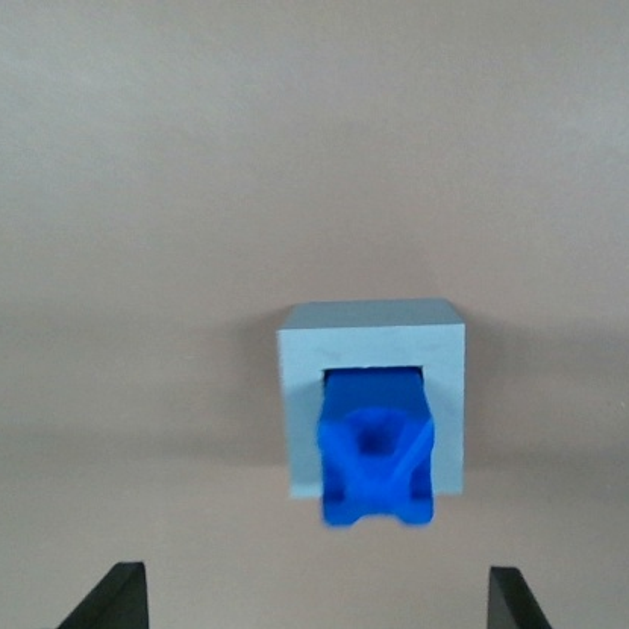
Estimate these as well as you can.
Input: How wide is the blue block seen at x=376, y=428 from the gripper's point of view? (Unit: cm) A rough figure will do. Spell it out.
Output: four centimetres
